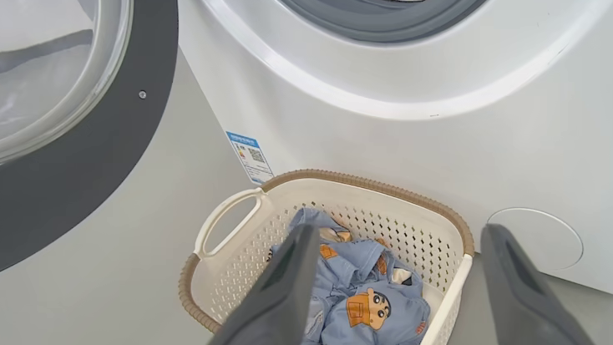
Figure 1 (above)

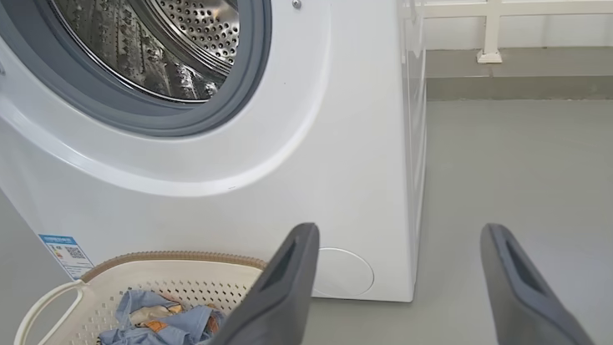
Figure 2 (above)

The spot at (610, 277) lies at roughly 54 centimeters from the camera.
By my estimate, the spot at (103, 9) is 68 centimeters from the camera.
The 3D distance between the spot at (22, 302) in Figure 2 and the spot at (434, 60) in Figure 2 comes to 107 centimeters.
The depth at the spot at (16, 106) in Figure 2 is 55 centimeters.
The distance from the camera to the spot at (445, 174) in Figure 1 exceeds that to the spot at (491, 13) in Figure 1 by 13 centimeters.
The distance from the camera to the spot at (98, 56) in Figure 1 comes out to 41 centimeters.
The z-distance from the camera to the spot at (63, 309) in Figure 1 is 65 centimeters.
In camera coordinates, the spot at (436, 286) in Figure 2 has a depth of 60 centimeters.
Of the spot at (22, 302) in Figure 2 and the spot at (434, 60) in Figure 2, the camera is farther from the spot at (434, 60) in Figure 2.
